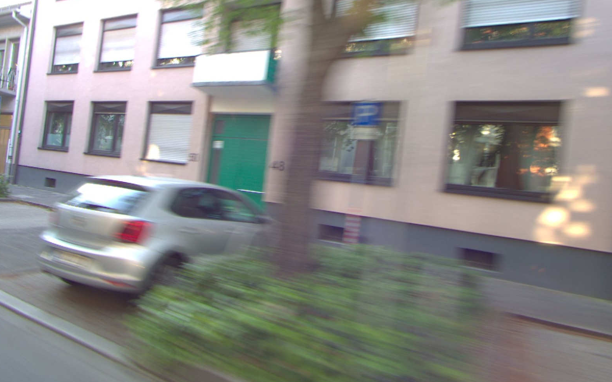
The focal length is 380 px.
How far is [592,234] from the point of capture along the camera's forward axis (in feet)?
23.1

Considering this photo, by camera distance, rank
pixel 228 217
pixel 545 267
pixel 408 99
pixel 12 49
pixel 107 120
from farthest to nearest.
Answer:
pixel 12 49, pixel 107 120, pixel 545 267, pixel 228 217, pixel 408 99

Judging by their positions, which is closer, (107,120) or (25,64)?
(107,120)

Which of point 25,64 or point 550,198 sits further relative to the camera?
point 25,64

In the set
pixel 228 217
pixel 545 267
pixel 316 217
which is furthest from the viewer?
pixel 545 267

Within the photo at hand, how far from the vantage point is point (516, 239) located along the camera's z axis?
25.0 ft

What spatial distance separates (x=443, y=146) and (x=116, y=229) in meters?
6.73

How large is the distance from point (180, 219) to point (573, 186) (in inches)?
279

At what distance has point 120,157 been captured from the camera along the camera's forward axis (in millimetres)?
13575

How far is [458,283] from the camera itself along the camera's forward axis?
5.86 metres

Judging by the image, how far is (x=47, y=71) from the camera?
53.3 ft

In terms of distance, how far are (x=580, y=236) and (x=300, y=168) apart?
6629 mm

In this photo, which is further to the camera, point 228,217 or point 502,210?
point 502,210

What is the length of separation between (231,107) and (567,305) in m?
9.39

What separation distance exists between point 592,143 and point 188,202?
7245 mm

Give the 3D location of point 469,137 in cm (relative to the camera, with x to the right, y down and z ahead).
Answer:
(371, -117, 873)

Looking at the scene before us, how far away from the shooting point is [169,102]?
1270 centimetres

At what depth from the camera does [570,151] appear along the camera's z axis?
7.26m

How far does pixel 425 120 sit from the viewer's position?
28.2 feet

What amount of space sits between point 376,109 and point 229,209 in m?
3.11

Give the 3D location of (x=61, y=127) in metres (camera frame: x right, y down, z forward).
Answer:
(-10.48, -2.64, 16.69)

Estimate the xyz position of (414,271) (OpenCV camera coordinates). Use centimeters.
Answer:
(147, 105, 517)

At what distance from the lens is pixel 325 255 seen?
15.7 feet
